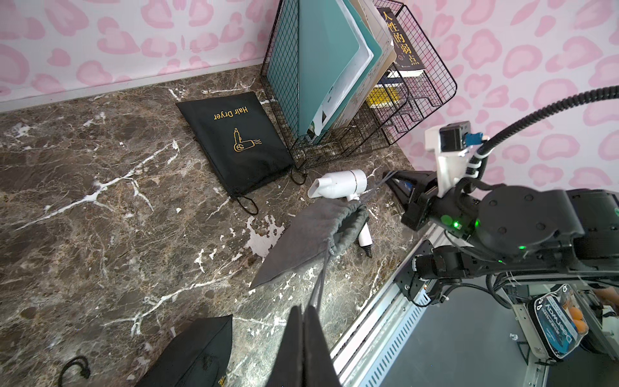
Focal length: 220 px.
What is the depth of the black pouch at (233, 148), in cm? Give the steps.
True span: about 19.2 cm
Endpoints: (210, 162), (273, 126)
Span in the image = sqrt((273 - 210)^2 + (162 - 126)^2) = 73 px
Depth = focal length * true span / span in the image = 220 * 19.2 / 73 = 57.9 cm
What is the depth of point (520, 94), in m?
0.580
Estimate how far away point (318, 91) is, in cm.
45.3
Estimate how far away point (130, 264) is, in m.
0.387
